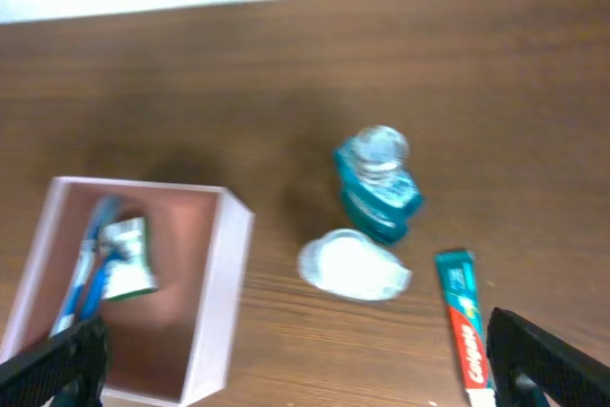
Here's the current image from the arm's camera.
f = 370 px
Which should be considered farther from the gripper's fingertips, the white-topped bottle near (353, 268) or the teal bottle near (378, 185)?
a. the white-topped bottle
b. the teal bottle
b
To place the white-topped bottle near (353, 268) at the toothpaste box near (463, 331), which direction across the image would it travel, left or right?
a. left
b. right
b
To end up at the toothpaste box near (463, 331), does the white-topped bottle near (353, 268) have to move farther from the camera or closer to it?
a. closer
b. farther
b
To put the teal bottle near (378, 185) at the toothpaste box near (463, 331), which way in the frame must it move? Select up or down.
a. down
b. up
a
